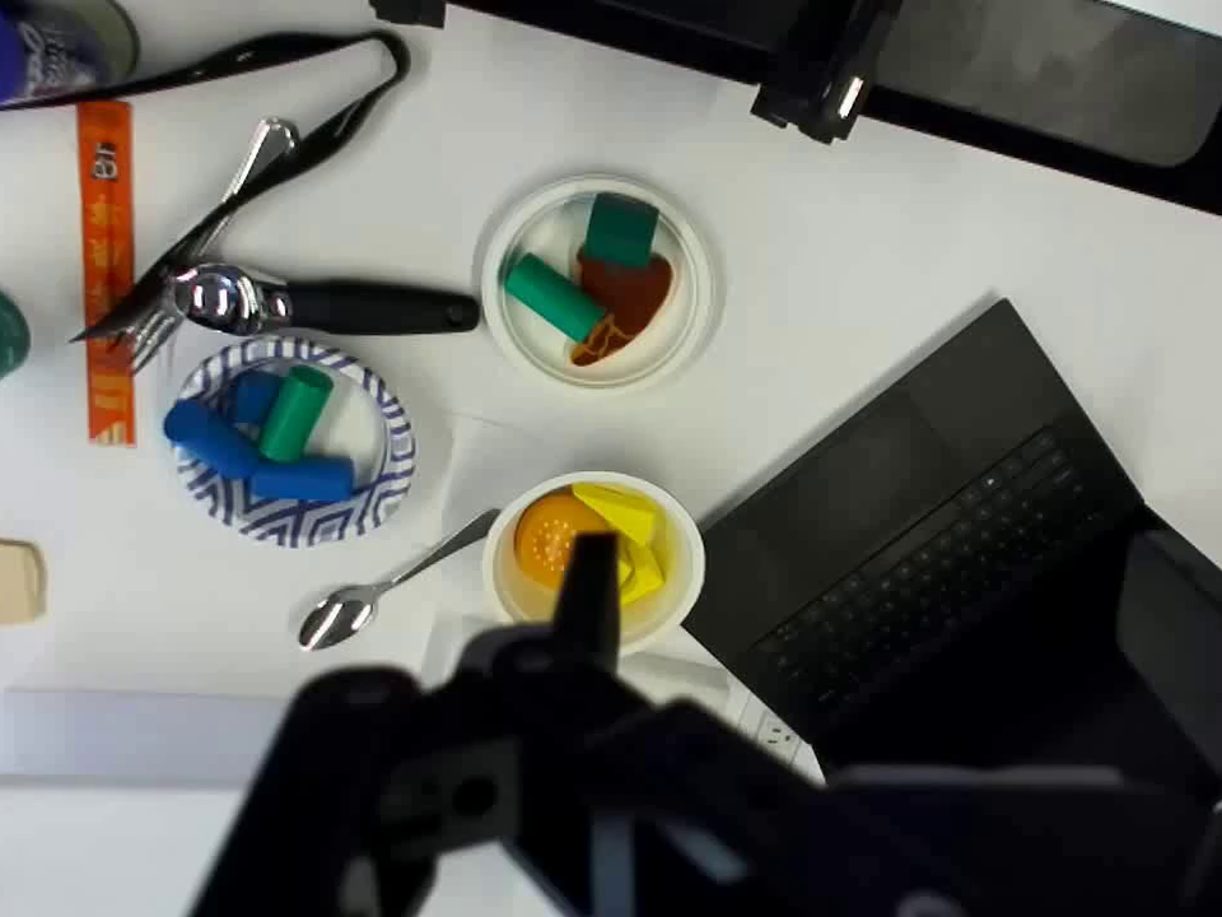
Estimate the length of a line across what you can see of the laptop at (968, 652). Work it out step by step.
Real size ≈ 33.3 cm
Edge pixels: (832, 767), (1145, 506)
Apparent size = √((1145 - 832)² + (767 - 506)²) = 408 px
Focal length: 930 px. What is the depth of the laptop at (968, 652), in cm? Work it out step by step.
Depth = focal length · real size / apparent size = 930 · 33.3 / 408 = 75.9 cm
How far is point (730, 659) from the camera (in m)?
0.760
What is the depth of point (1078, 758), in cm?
71.6
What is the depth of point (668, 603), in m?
0.685
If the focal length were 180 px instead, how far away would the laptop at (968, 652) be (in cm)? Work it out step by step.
Depth = focal length · real size / apparent size = 180 · 33.3 / 408 = 14.7 cm
